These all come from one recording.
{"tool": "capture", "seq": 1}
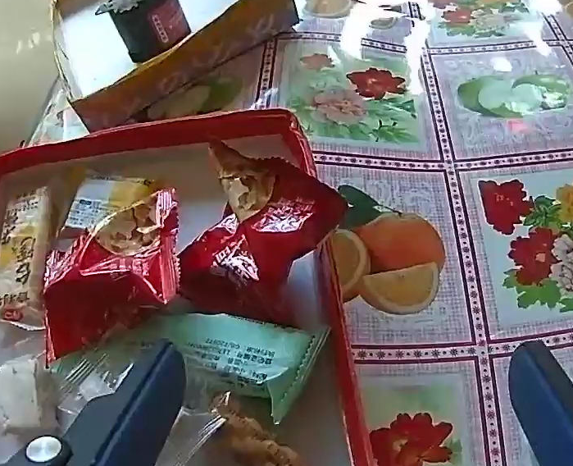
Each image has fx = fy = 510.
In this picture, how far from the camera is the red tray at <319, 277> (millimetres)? Depth: 247 millimetres.
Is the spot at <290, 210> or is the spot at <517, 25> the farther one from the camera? The spot at <517, 25>.
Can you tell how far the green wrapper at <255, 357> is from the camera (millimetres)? Looks like 207 millimetres.
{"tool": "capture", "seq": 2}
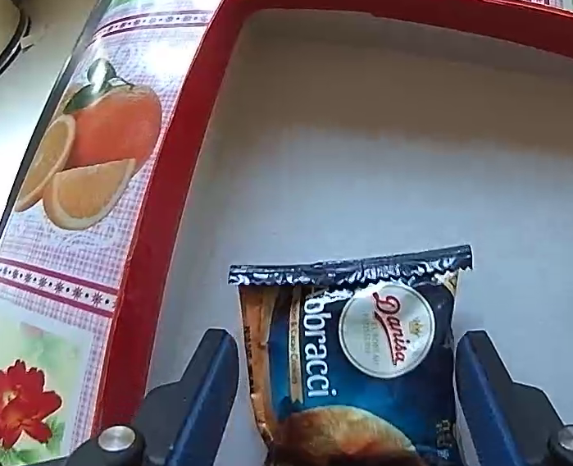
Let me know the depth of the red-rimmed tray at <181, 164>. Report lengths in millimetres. Looks like 140 millimetres.
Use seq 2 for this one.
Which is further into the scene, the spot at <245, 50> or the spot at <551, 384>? I'd go with the spot at <245, 50>.
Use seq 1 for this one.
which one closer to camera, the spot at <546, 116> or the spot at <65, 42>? The nearer one is the spot at <546, 116>.
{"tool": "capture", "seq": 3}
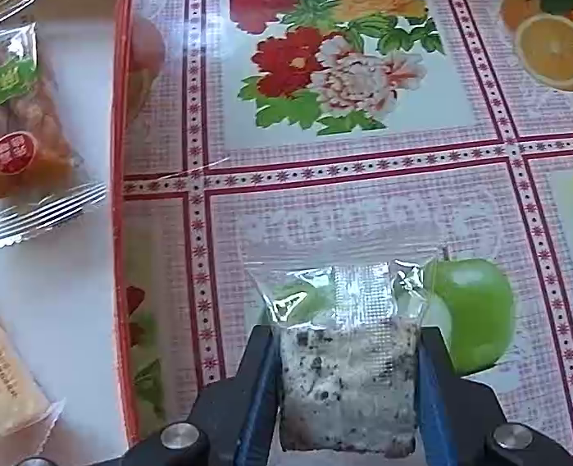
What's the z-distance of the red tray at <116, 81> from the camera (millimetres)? That's 148 millimetres.
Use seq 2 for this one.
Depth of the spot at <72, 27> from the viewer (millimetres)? That's 1542 millimetres.
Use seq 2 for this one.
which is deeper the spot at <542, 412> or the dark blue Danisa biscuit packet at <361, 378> The dark blue Danisa biscuit packet at <361, 378>, I'd say.
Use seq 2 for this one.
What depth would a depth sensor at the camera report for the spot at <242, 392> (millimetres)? The spot at <242, 392> sits about 137 millimetres away.
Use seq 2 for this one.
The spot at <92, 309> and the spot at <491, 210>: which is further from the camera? The spot at <92, 309> is more distant.
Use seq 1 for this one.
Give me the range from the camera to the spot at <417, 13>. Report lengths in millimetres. Looks like 406 millimetres.
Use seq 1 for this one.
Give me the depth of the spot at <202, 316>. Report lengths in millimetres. Estimated at 224 millimetres.
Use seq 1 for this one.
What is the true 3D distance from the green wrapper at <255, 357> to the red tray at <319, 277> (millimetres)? About 58 millimetres apart.
